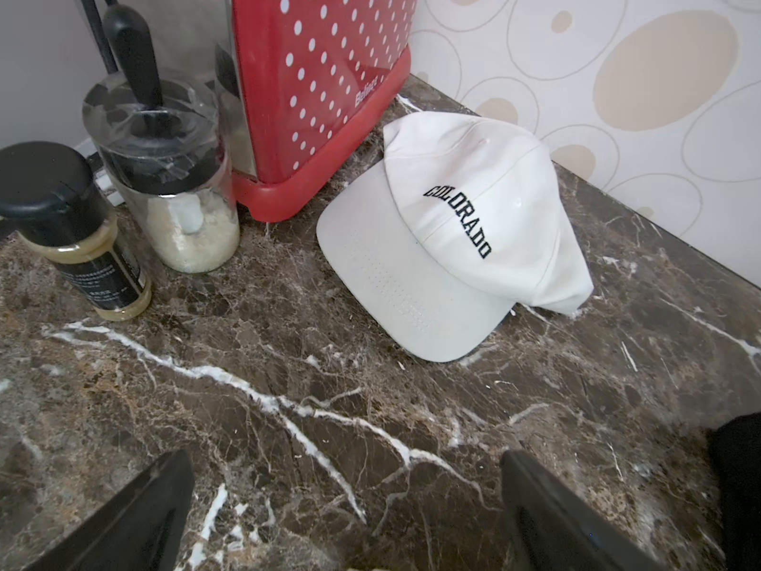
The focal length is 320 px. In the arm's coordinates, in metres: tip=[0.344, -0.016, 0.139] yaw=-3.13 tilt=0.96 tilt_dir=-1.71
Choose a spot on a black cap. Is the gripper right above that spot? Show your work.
Black cap: at (34, 185)
Going straight down, the gripper lands at: (301, 463)
Offset right in the image ≈ -0.129 m
Offset up in the image ≈ 0.098 m
Image right, in the arm's axes = (cos(yaw), sin(yaw)) = (cos(-3.13), sin(-3.13)) = (-1.000, -0.012)
Image up, in the arm's axes = (-sin(yaw), cos(yaw)) = (0.012, -1.000)
Move = offset right * image right + offset up * image up = -0.129 * (-1.000, -0.012) + 0.098 * (0.012, -1.000) = (0.130, -0.096) m
Target = tip + move = (0.344, -0.016) + (0.130, -0.096) = (0.474, -0.112) m
Distance to move = sqrt(0.130^2 + (-0.096)^2) = 0.162 m
Lined up (within 0.02 m)? 0.162 >= 0.02, so no
